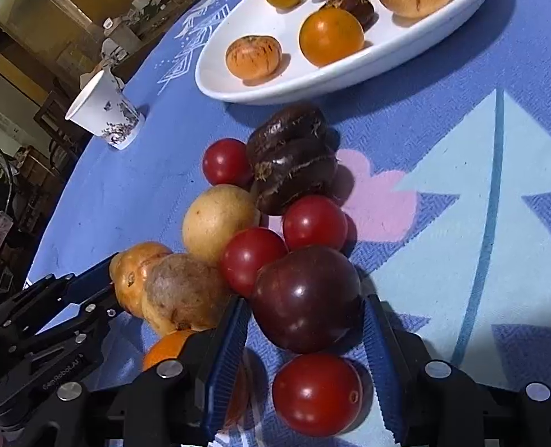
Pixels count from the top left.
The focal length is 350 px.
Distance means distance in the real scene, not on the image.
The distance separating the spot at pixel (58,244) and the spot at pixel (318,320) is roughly 41 centimetres.
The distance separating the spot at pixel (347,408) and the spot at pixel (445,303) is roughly 5 centimetres.
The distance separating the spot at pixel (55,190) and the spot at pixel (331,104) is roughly 381 centimetres.
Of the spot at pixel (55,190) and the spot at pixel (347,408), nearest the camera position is the spot at pixel (347,408).
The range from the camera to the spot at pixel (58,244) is 39 centimetres.
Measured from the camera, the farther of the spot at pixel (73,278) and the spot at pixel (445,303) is the spot at pixel (73,278).
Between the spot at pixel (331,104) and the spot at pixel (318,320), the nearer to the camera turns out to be the spot at pixel (318,320).
